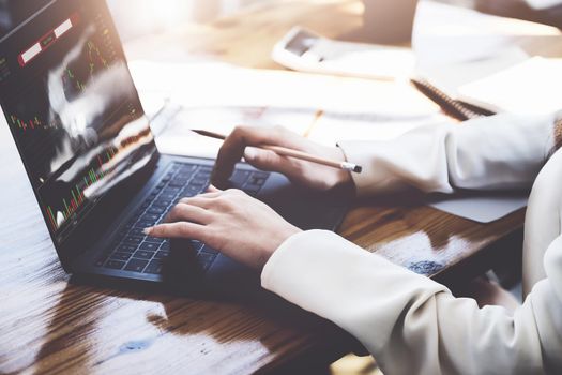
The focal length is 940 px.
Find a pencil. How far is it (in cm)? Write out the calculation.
Location: (292, 153)
Endpoints: (192, 130), (361, 170)
Apparent size = √((361 − 192)² + (170 − 130)²) = 174 px
Real size ≈ 18.8 cm
Distance from the camera = focal length × real size / apparent size = 940 × 18.8 / 174 = 101.6 cm
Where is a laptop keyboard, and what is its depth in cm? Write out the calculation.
Location: (155, 212)
Endpoints: (97, 266), (260, 171)
Apparent size = √((260 − 97)² + (266 − 171)²) = 189 px
Real size ≈ 19.5 cm
Distance from the camera = focal length × real size / apparent size = 940 × 19.5 / 189 = 97.0 cm
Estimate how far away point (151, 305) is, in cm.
88.6
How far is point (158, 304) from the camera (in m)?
0.887
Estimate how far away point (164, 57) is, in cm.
143.8
